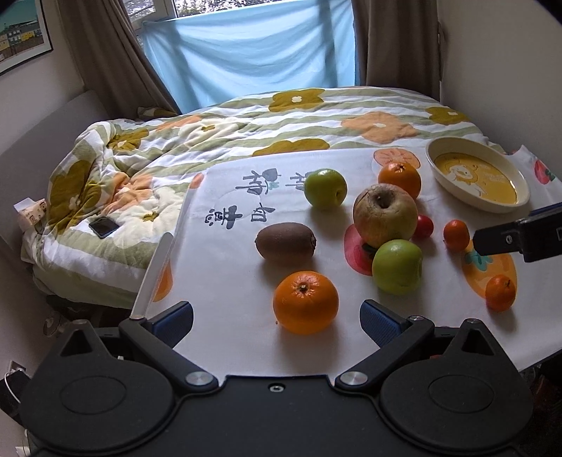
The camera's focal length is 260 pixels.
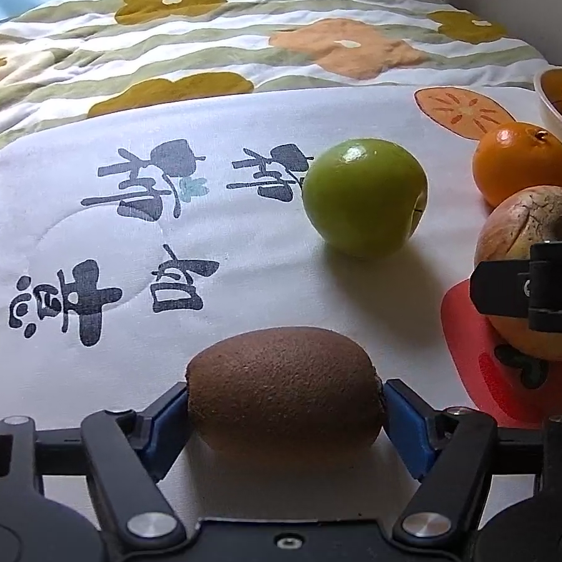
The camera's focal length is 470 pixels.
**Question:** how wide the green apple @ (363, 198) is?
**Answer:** approximately 55 mm

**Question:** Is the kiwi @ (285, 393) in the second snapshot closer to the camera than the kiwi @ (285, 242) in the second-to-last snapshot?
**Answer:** yes

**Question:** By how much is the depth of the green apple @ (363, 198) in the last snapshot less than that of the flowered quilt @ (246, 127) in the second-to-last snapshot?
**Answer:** 844 mm

